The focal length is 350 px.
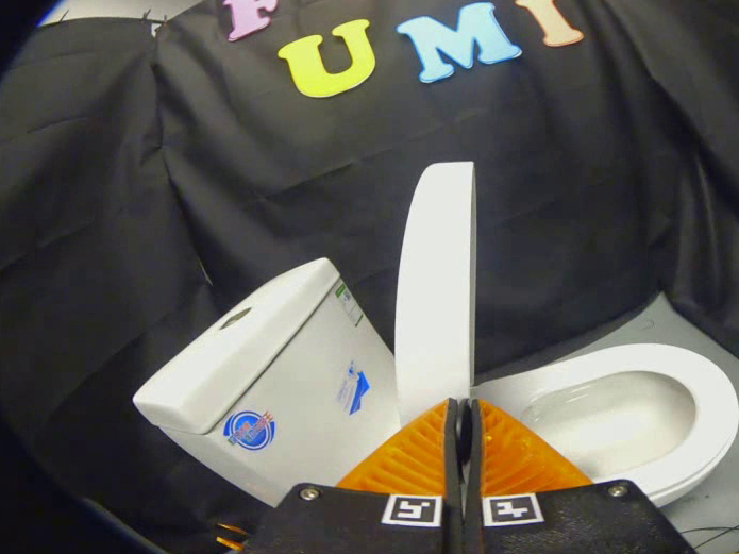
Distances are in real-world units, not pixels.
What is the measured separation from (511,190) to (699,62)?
76.3cm

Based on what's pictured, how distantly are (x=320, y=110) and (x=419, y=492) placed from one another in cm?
113.1

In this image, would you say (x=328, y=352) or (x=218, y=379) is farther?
(x=328, y=352)

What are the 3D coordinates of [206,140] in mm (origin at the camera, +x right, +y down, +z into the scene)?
(-607, -510, 1041)

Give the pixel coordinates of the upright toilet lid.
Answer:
(436, 287)

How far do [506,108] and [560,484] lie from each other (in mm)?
1073

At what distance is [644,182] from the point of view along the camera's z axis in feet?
2.71

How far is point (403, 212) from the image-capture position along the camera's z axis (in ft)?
3.31

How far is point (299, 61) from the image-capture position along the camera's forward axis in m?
0.95

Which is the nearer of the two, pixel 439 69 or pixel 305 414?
pixel 305 414

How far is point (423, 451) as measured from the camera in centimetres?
10.5

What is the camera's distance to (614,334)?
0.91 meters

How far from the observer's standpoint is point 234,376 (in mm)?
254

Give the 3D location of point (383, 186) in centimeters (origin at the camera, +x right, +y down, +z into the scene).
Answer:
(3.2, -30.4, 100.2)

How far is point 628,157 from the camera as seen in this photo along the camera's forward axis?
81.1cm

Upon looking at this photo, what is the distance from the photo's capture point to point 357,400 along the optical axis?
386mm

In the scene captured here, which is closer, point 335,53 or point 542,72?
point 542,72

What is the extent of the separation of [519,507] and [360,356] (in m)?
0.39
